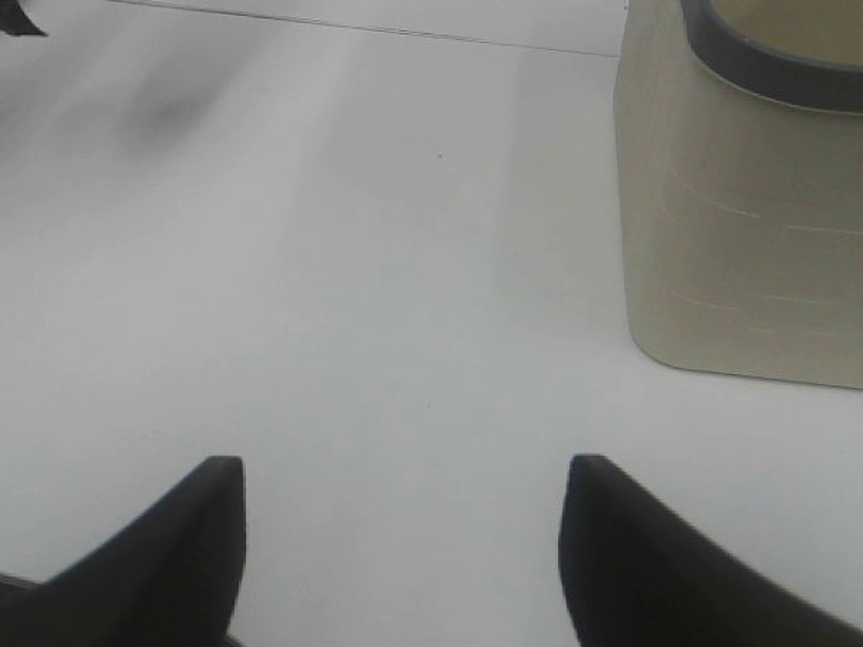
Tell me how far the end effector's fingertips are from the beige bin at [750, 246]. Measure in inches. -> 11.6 inches
